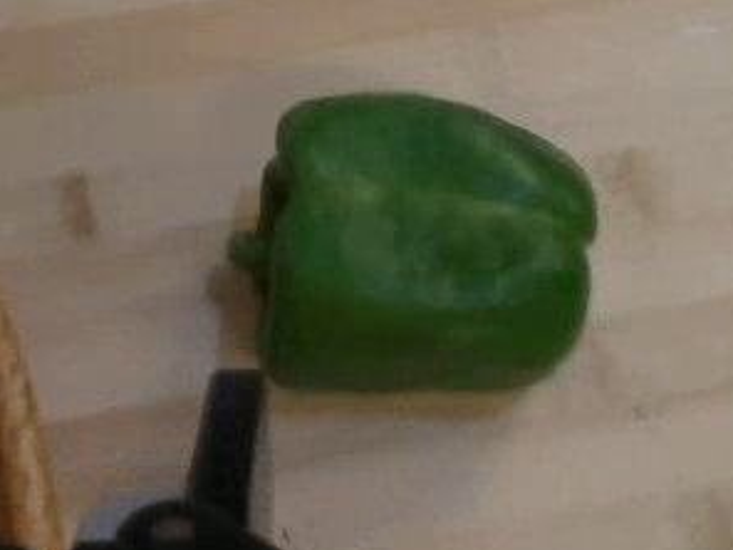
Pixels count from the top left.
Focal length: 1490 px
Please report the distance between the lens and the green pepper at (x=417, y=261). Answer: Maybe 13.2 inches.
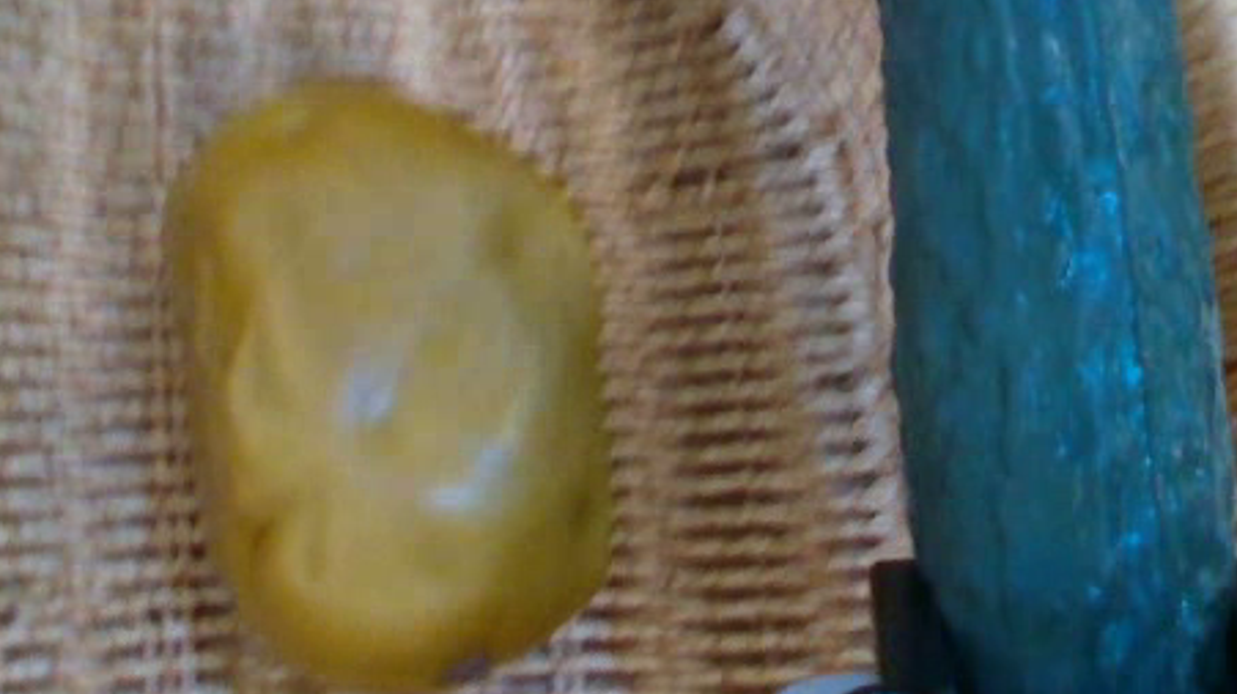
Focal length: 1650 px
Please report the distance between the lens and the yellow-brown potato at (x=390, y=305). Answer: Maybe 9.1 inches.
